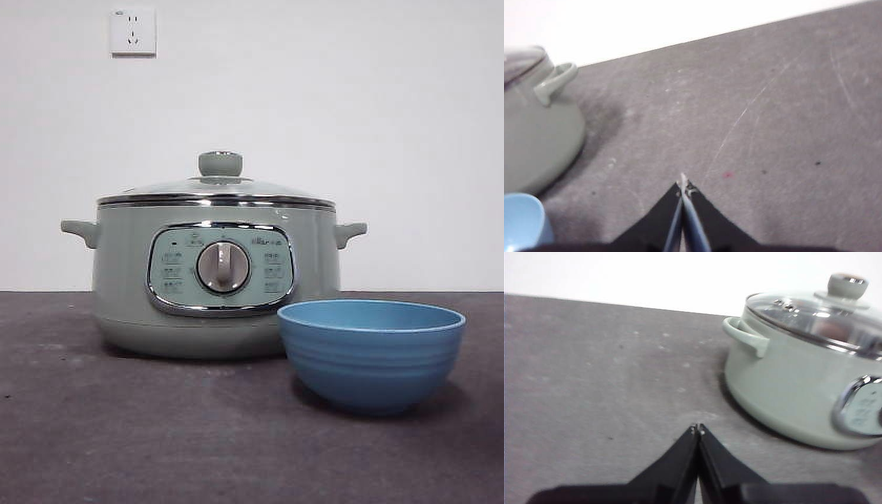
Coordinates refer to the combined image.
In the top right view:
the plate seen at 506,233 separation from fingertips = 23.9 centimetres
